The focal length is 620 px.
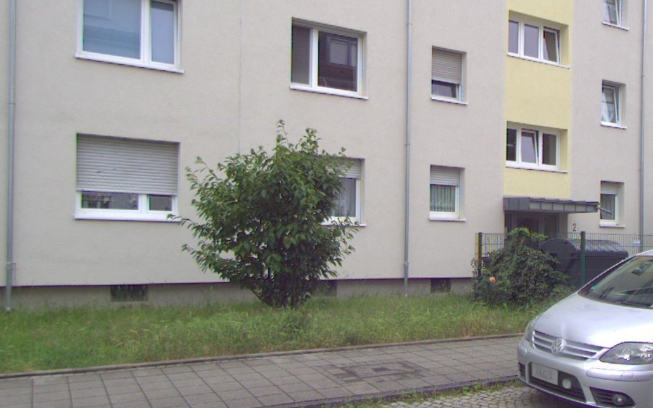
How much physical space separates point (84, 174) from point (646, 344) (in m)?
10.0

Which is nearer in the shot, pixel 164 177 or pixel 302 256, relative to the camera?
pixel 302 256

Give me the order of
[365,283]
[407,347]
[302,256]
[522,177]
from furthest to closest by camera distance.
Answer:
[522,177]
[365,283]
[302,256]
[407,347]

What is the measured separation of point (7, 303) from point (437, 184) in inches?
362

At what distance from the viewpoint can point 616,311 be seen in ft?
17.4

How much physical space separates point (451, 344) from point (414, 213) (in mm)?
6645

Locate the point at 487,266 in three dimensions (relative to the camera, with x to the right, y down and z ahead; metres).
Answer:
(3.09, 1.14, 11.61)

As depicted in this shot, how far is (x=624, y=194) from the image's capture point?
17265 millimetres

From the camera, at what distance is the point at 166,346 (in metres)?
7.39

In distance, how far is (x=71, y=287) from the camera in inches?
462

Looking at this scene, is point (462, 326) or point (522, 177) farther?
point (522, 177)

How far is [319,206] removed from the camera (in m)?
10.1

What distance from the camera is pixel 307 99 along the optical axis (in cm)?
1348

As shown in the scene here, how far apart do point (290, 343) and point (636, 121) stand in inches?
559

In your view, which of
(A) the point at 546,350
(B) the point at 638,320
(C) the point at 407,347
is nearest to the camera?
(B) the point at 638,320

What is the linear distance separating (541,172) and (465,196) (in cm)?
258

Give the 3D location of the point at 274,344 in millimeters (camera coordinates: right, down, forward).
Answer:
(-625, 1677, 7762)

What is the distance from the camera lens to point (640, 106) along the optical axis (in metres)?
17.6

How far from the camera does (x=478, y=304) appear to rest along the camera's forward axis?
401 inches

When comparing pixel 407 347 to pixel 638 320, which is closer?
pixel 638 320

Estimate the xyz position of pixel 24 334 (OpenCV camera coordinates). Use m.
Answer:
(-3.41, 1.45, 7.57)

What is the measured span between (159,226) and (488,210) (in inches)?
307

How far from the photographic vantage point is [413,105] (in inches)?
572
